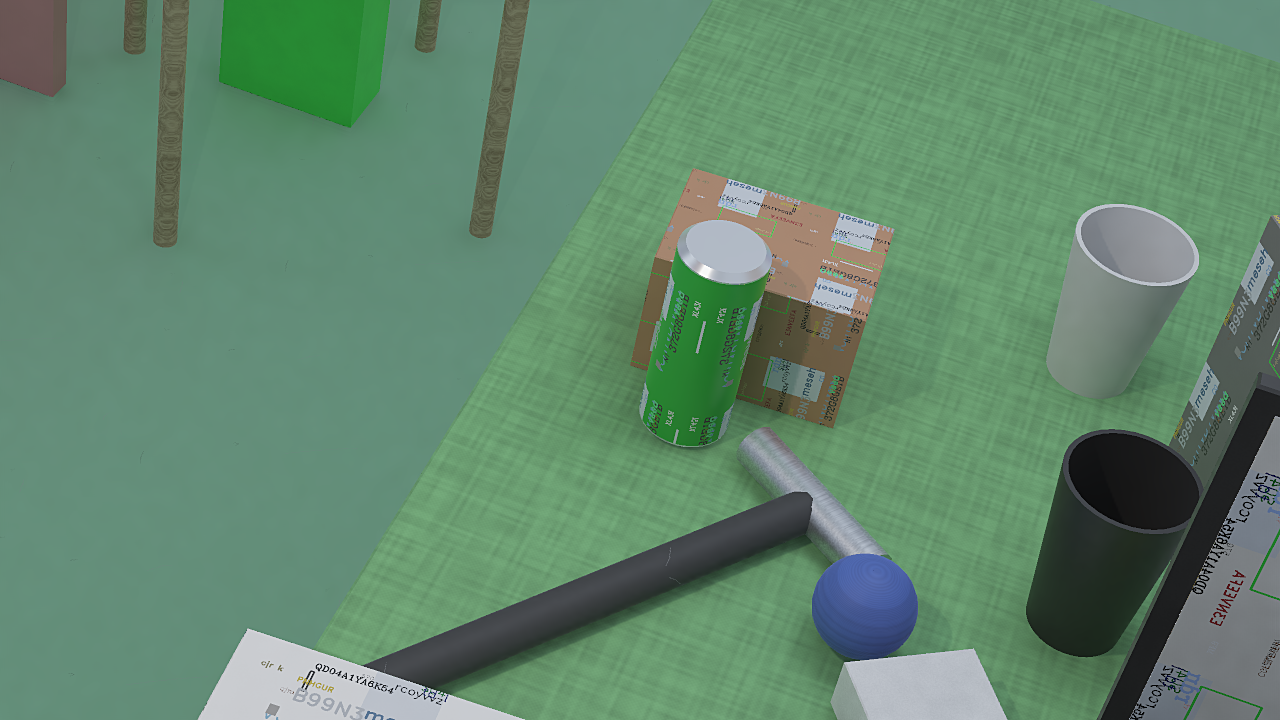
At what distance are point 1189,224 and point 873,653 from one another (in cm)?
51.1

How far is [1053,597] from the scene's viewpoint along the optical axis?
129.9 centimetres

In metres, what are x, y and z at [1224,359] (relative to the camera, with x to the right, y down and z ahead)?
(0.335, 0.000, 1.372)

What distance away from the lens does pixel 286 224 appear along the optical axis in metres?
2.876

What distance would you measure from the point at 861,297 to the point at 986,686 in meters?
0.250

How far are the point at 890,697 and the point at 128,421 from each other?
5.011ft

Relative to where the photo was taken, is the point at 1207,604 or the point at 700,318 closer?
the point at 1207,604

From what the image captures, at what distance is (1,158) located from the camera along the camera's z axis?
9.438 ft

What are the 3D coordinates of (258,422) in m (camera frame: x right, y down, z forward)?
(-0.418, 0.068, 2.624)

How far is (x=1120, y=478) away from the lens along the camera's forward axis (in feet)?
4.293

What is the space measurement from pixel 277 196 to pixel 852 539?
171.2cm

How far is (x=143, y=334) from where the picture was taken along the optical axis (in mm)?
2695

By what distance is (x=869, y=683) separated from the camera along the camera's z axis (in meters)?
1.233

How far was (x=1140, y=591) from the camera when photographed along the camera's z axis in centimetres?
128.0

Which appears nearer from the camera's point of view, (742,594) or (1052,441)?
(742,594)

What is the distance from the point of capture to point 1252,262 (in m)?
1.338

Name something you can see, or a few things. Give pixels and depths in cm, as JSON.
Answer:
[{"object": "cup", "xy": [1115, 305], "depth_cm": 142.2}, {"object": "hammer", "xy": [648, 570], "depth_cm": 127.9}]

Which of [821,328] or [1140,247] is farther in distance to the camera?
[1140,247]
